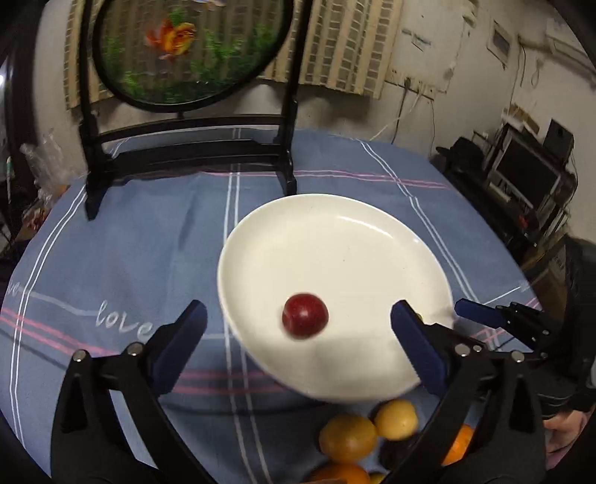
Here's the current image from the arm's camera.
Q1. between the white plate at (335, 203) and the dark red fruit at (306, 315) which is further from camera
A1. the white plate

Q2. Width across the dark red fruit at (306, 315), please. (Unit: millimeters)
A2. 38 mm

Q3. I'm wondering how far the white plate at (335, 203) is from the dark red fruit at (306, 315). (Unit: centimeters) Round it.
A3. 18 cm

